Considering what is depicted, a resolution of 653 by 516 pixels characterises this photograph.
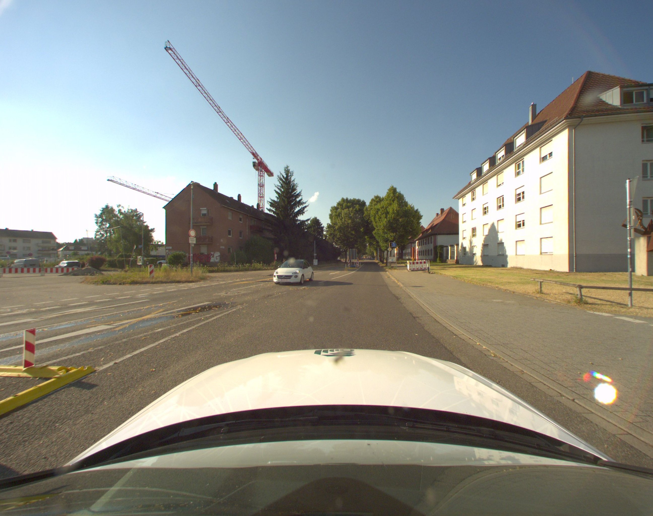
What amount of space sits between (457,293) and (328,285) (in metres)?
6.44

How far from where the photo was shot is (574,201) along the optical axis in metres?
18.8

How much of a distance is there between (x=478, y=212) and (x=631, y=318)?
32.8 m

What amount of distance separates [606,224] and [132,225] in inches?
2867

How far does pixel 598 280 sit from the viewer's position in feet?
44.8

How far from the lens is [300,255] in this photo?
4514 cm

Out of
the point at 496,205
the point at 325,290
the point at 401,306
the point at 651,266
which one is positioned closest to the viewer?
the point at 401,306

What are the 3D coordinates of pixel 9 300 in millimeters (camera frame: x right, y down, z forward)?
(-13443, 1806, 10208)

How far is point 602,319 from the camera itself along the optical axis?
19.3 ft

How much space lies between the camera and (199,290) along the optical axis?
11979mm

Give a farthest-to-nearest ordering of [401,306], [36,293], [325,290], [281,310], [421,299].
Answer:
[36,293] > [325,290] > [421,299] > [401,306] > [281,310]

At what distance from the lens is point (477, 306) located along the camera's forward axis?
25.4 ft

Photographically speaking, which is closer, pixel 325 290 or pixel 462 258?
pixel 325 290

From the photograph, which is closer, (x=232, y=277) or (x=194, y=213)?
(x=232, y=277)

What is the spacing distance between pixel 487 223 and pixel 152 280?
36553mm

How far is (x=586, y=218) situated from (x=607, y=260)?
345 cm

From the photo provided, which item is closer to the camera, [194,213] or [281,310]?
[281,310]

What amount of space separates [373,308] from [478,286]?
25.9 ft

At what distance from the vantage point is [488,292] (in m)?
10.6

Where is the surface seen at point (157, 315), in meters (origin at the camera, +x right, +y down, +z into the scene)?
(-4.66, 1.56, 6.56)

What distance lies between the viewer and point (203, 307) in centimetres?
778

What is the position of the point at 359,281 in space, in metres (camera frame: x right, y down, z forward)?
(1.91, 1.66, 16.42)

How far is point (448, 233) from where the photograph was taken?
58063 millimetres
